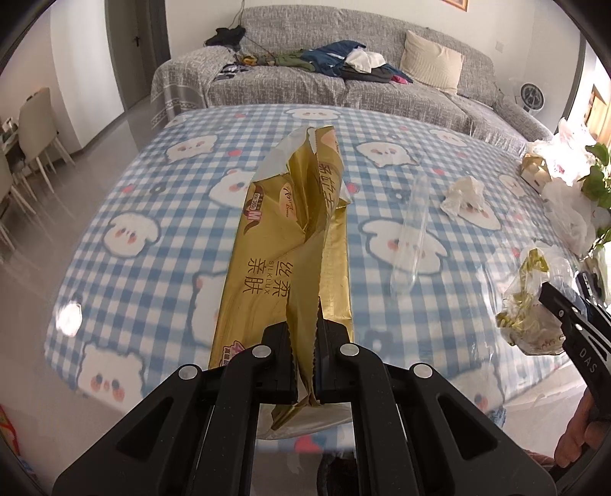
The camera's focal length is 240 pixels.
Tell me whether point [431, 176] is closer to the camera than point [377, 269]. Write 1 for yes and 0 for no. 0
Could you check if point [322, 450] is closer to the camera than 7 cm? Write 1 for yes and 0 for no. 0
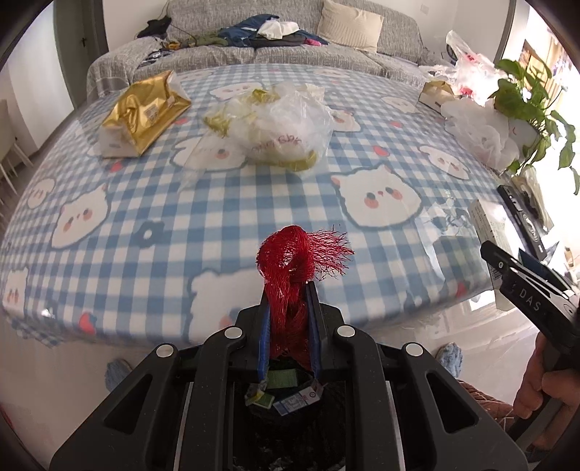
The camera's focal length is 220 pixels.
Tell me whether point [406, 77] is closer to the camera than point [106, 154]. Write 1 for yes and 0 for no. 0
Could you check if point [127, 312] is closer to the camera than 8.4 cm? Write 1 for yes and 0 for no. 0
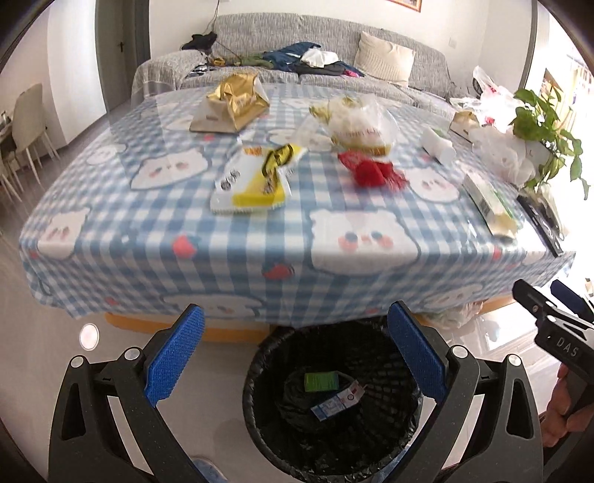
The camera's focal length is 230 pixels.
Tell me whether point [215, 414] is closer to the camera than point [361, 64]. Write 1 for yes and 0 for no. 1
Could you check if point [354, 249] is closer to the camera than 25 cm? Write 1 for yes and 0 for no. 1
